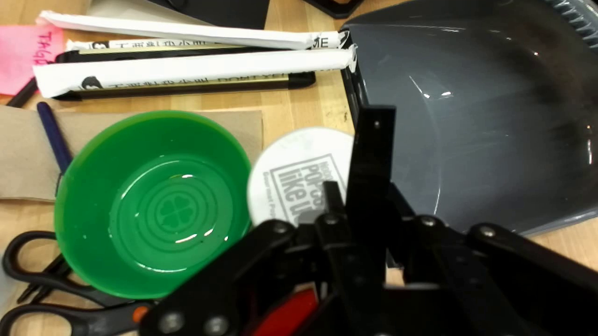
Q1. Between the jar at (299, 154) and pixel (325, 112), how much farther out is the latter (cm)?
A1. 11.6

Q2. Give the depth of pixel (557, 112) relative to the camera. I need it in cm.
A2. 31.3

Q3. Tell me the distance from the viewpoint to pixel (559, 24). I need it in cm.
A3. 27.6

Q4. What's the as-the-crow-flies distance from pixel (325, 112) to the jar at (299, 154) (cm)?
A4. 12.6

Q5. Depth check: is pixel (88, 312) in front of pixel (449, 21) from the camera's point of view?
A5. Yes.

Q6. Out of pixel (138, 118) and pixel (413, 102), which is closer in?
A6. pixel (138, 118)

Q7. How much distance lies between pixel (559, 24) and pixel (413, 102), point to point (cm)?
A7. 12.6

